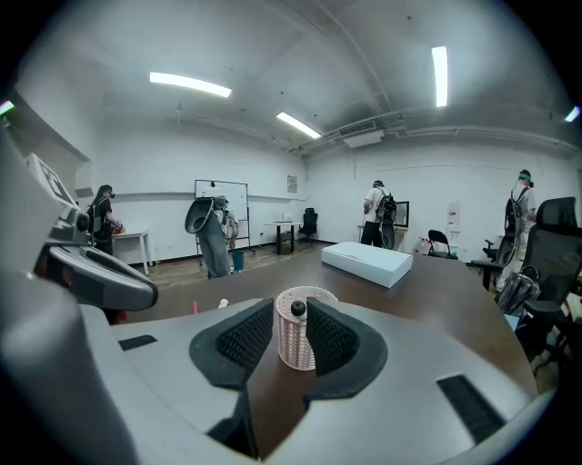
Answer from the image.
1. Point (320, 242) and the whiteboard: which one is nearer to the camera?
The whiteboard, it seems.
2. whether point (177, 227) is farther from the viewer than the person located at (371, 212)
yes
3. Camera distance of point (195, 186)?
It's 8.3 feet away.
